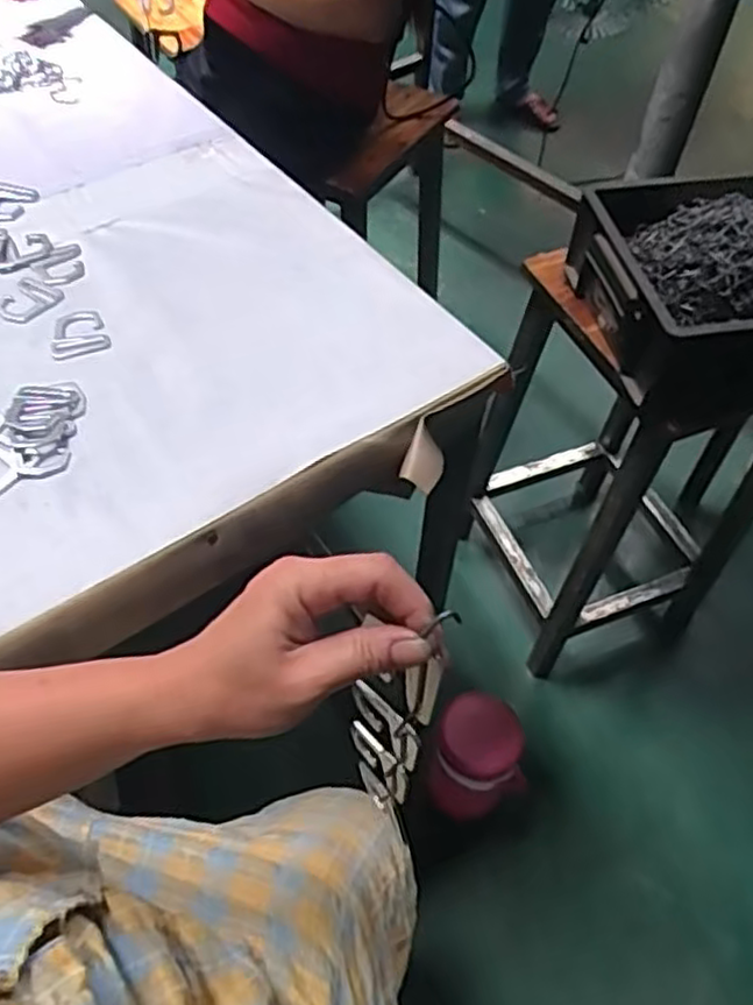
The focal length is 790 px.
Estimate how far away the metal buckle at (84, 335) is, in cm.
69.0
